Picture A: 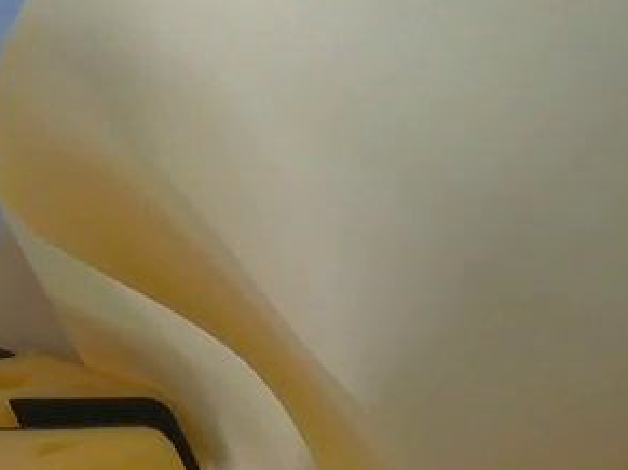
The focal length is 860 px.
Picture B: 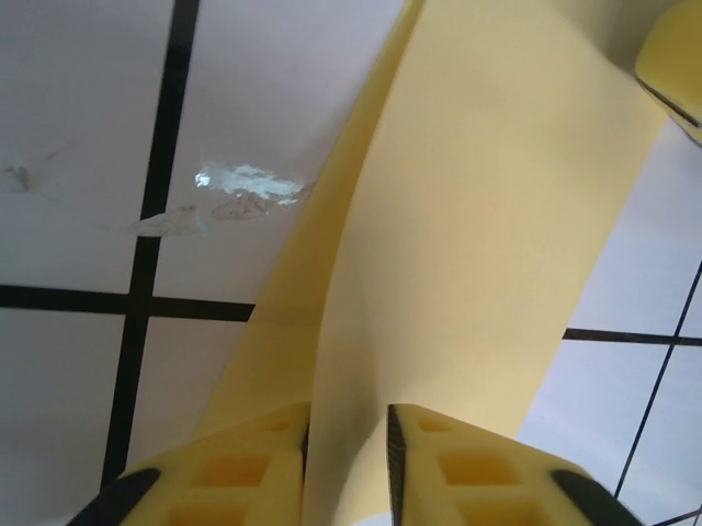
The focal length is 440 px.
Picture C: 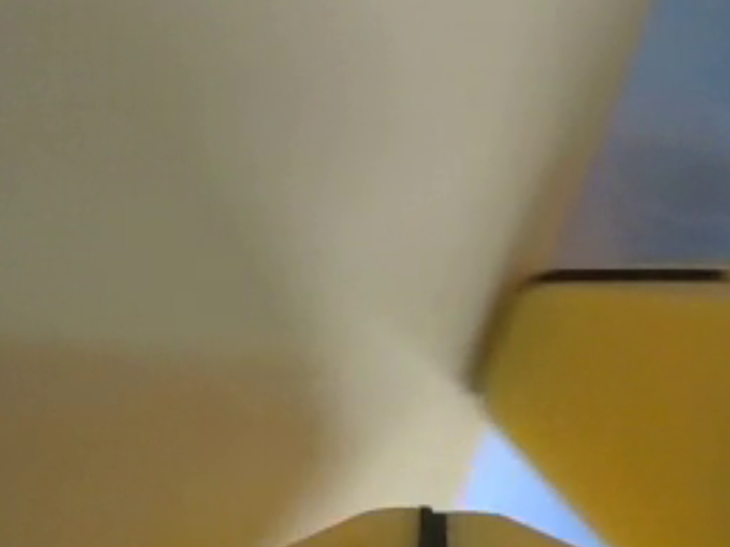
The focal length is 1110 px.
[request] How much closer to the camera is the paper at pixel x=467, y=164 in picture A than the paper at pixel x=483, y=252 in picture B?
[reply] 2.9 cm.
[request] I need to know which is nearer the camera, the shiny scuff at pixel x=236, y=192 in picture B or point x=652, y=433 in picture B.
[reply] The shiny scuff at pixel x=236, y=192 in picture B.
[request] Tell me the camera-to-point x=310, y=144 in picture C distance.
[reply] 10.2 cm.
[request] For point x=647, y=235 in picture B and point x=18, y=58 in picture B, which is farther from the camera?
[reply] Point x=647, y=235 in picture B.
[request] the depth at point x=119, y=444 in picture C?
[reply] 9.5 cm.
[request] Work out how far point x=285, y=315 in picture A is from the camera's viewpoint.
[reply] 10.2 cm.
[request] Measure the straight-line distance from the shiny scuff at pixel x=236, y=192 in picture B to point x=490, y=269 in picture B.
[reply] 6.6 cm.
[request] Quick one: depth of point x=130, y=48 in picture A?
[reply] 11.0 cm.
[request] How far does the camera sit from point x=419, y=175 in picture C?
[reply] 11.4 cm.
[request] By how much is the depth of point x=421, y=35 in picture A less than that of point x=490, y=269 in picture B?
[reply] 3.2 cm.
